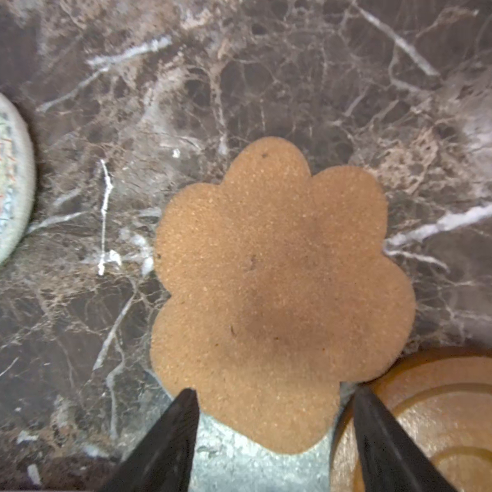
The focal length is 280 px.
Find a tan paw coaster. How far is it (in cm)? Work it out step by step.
Position in the image: (279, 289)
Edge pixels: (206, 413), (349, 165)
Size in the image = √((349 - 206)² + (413 - 165)²) = 286 px
Real size ≈ 12.1 cm
Distance = focal length · real size / size in the image = 280 · 12.1 / 286 = 11.8 cm
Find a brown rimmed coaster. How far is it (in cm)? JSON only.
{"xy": [479, 425], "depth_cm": 10.5}
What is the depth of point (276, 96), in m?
0.13
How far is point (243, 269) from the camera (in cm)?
12.4
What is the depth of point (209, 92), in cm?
13.1
